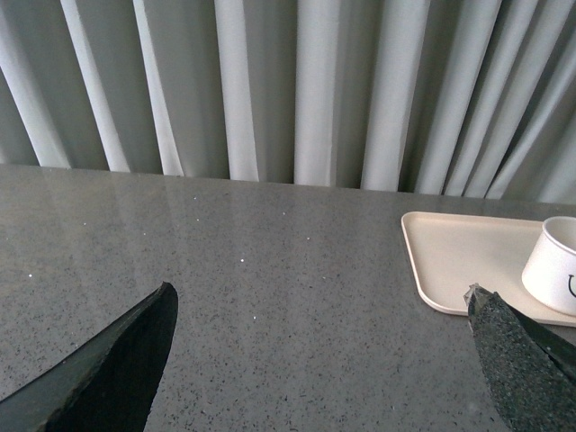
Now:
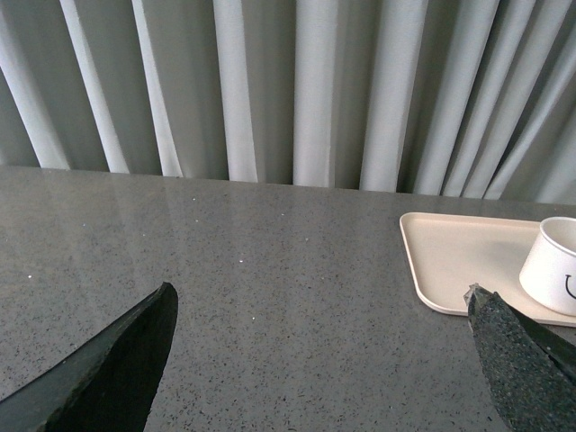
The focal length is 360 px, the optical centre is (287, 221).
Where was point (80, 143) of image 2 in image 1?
[81, 142]
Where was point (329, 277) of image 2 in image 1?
[331, 277]
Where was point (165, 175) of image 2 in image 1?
[165, 173]
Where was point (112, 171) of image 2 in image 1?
[112, 170]
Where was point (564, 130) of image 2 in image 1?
[567, 130]
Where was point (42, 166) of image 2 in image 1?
[42, 164]
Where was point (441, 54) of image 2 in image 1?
[443, 53]
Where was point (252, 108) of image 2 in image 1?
[253, 107]
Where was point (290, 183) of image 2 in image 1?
[291, 182]
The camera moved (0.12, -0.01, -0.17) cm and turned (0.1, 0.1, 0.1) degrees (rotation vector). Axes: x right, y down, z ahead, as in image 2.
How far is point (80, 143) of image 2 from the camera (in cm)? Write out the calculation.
Match in image 1: (81, 142)
Lens distortion: small
Corrected for the turn = (81, 142) rotated by (-0.1, -0.1, -0.1) degrees = (80, 143)
Parallax in x = 80 - 80 = 0 px, too small to triangulate
Estimated depth: about 75.3 cm
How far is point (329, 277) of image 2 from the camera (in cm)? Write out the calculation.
Match in image 1: (331, 277)
Lens distortion: small
Corrected for the turn = (331, 277) rotated by (-0.1, -0.1, -0.1) degrees = (330, 278)
Parallax in x = 330 - 329 = 1 px, too small to triangulate
Estimated depth: about 47.2 cm
